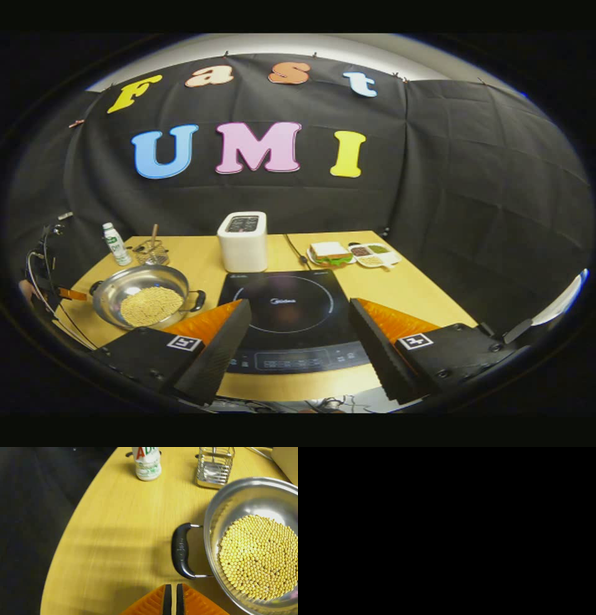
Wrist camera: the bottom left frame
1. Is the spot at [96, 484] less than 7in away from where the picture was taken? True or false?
False.
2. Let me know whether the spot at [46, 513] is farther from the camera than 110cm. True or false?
False.
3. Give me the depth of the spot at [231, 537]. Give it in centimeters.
24.7cm.
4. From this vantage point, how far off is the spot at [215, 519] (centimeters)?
22.6cm.
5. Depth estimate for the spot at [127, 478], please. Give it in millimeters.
387mm.
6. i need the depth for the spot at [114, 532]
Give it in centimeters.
29.4cm.
